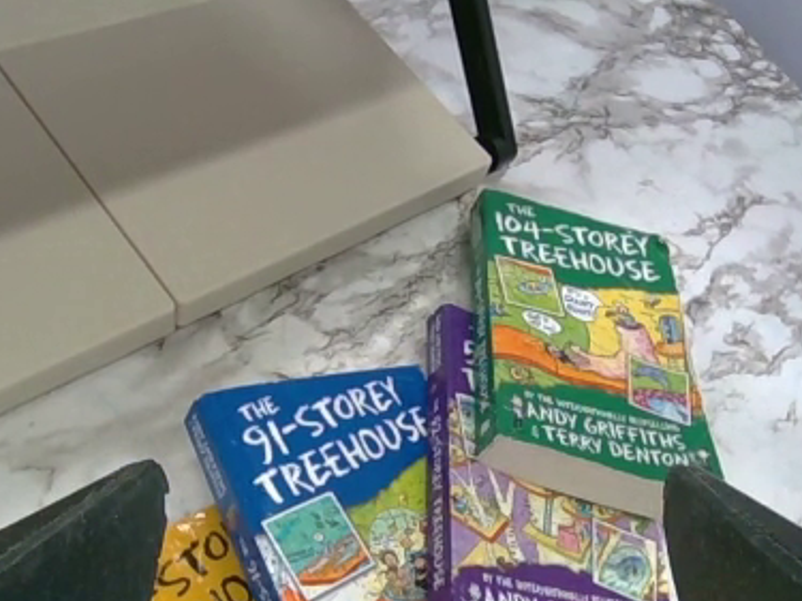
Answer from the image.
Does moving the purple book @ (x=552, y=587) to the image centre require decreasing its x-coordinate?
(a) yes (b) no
(a) yes
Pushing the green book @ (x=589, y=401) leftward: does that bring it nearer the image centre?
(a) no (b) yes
(b) yes
